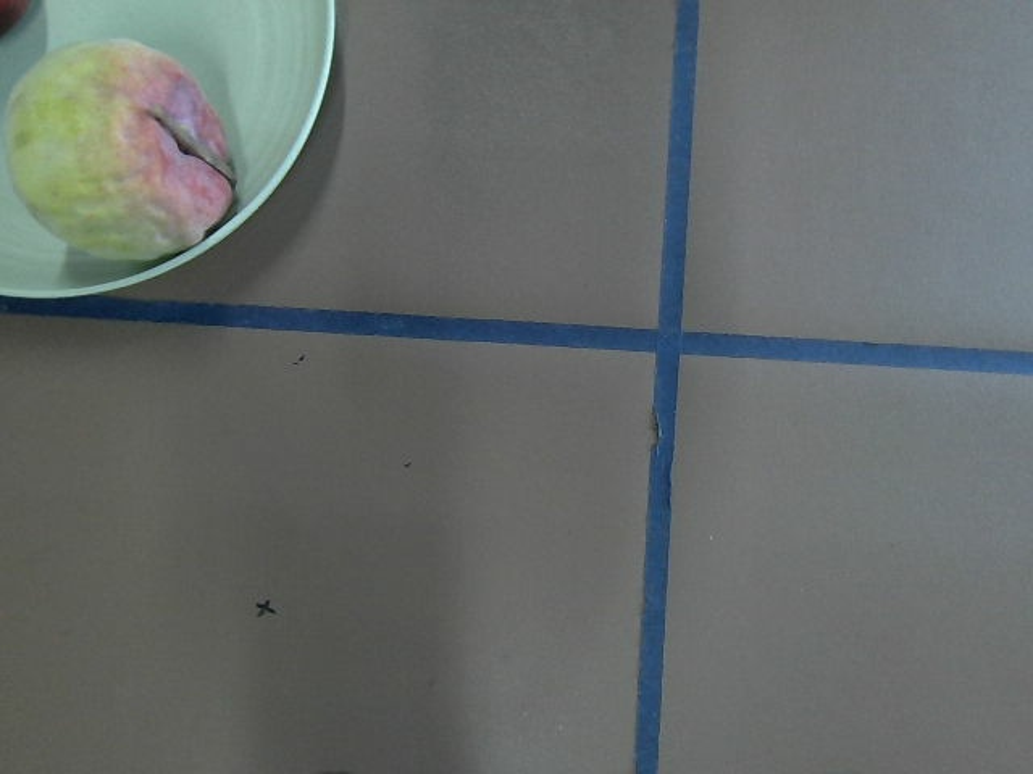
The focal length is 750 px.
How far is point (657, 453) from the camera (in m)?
0.324
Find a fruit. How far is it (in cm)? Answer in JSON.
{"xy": [120, 165], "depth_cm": 25.3}
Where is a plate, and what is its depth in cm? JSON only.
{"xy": [260, 55], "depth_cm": 31.9}
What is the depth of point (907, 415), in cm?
32.6
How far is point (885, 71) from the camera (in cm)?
33.2
